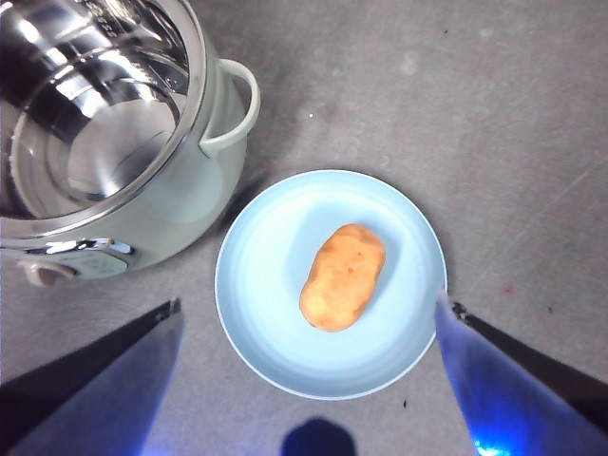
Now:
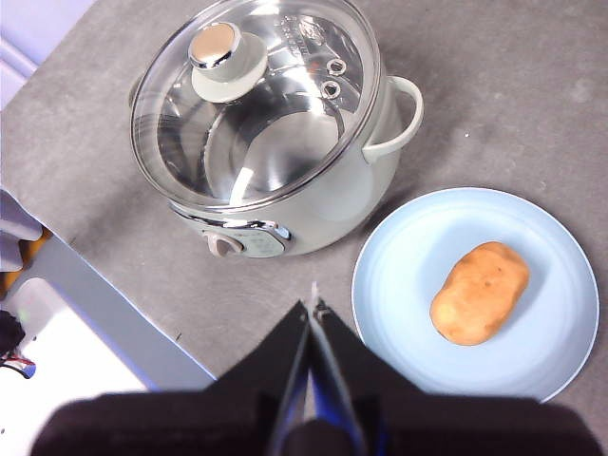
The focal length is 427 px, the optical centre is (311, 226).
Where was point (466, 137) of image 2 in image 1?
[311, 117]
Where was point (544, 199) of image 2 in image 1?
[389, 173]
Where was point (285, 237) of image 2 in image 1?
[126, 252]
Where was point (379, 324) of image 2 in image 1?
[250, 325]
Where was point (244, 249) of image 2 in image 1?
[77, 273]
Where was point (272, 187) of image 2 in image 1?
[107, 193]
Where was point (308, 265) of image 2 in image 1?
[164, 275]
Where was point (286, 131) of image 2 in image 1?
[113, 125]
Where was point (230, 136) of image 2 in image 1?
[41, 139]
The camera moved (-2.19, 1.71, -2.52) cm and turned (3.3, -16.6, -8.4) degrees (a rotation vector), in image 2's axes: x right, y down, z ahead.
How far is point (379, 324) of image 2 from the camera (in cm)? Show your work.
Same point in image 1: (250, 325)
Lens distortion: small
Corrected for the turn = (250, 325) rotated by (-3.3, 16.6, 8.4) degrees = (358, 350)
Shift in y = 350 − 324 = 26 px
Pixels from centre = 350 − 226 = 124 px
Depth = (focal length × move down − pixels from centre × move ahead) ÷ shift = (427 × 1.71 − 124 × (-2.52)) ÷ 26 = (730.17 − (-312.48)) ÷ 26 = 1042.65 ÷ 26 = 40.1 cm
